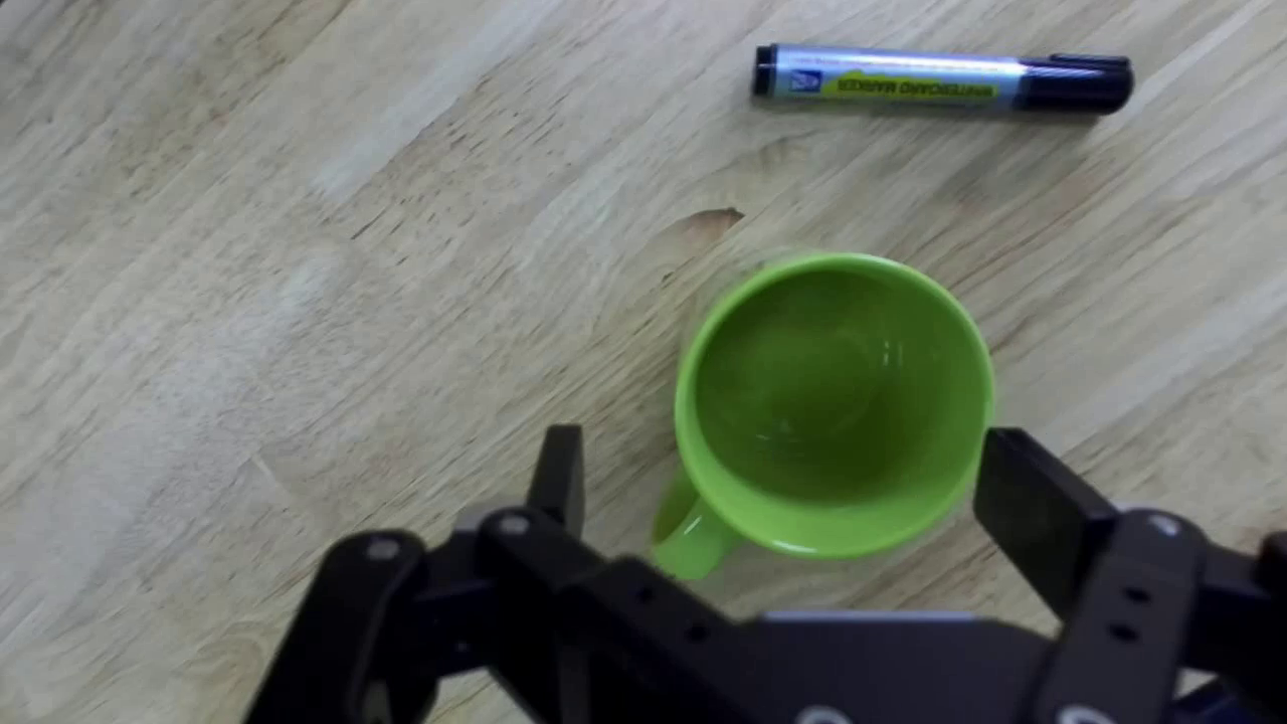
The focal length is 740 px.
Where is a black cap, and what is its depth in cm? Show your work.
Location: (1076, 82)
Edge pixels: (1022, 80), (1132, 86)
Size in the image = √((1132 - 1022)² + (86 - 80)²) = 110 px
True size ≈ 3.7 cm
Depth = focal length · true size / size in the image = 740 · 3.7 / 110 = 24.9 cm
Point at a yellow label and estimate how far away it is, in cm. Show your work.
Location: (910, 88)
Edge pixels: (824, 82), (999, 93)
Size in the image = √((999 - 824)² + (93 - 82)²) = 175 px
True size ≈ 6.0 cm
Depth = focal length · true size / size in the image = 740 · 6.0 / 175 = 25.4 cm
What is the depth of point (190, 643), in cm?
33.9
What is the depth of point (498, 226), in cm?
28.8
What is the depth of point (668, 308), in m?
0.291
